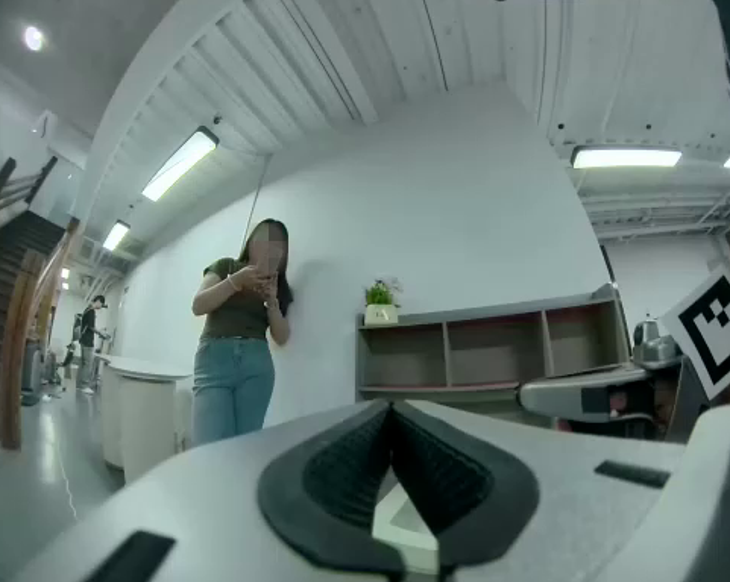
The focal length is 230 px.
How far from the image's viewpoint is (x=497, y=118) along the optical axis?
105.9 cm

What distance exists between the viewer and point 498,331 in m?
0.73

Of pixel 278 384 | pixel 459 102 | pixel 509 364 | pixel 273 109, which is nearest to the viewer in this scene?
pixel 509 364

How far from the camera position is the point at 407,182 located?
3.759 ft

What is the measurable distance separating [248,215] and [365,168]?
1033mm

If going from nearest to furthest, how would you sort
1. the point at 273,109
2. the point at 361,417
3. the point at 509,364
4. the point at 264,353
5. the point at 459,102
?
1. the point at 361,417
2. the point at 509,364
3. the point at 264,353
4. the point at 459,102
5. the point at 273,109

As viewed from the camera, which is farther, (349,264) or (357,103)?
(357,103)

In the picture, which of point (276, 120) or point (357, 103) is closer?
point (357, 103)

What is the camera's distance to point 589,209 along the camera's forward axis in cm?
181.3

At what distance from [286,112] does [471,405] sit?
7.648 ft

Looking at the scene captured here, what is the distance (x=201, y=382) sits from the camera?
2.476ft

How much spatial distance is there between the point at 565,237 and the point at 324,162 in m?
1.56

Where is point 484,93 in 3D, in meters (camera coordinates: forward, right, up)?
(1.180, 0.801, 1.408)

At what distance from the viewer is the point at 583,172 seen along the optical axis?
5.050 feet

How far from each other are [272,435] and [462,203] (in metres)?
1.11

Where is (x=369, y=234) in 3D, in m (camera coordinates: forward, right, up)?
(1.123, 0.020, 0.284)

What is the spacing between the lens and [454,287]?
85.1cm

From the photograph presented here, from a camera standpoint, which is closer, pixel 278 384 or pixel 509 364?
pixel 509 364

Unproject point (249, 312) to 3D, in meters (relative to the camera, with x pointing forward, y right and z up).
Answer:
(0.957, -0.502, -0.094)

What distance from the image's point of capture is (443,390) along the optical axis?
25.07 inches

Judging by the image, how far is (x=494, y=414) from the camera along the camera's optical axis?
2.096ft

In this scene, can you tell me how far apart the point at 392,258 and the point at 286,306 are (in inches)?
23.09

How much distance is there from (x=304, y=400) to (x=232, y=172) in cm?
239.7
